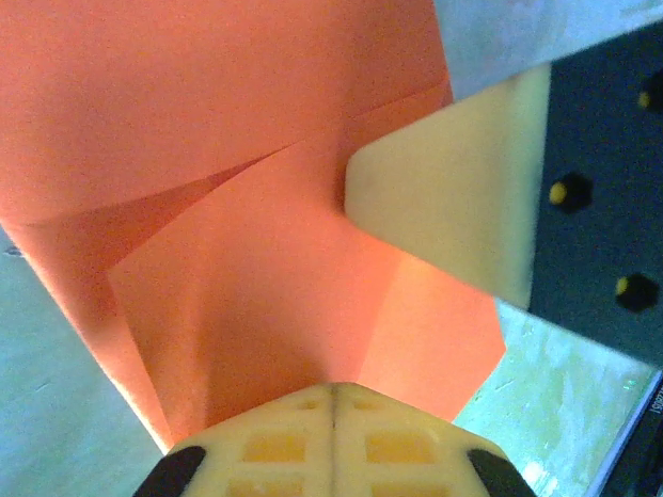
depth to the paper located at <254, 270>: 78 millimeters
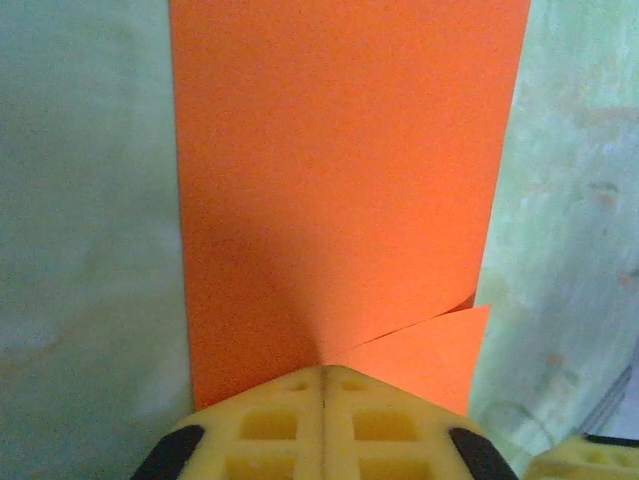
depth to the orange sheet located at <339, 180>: 82 millimeters
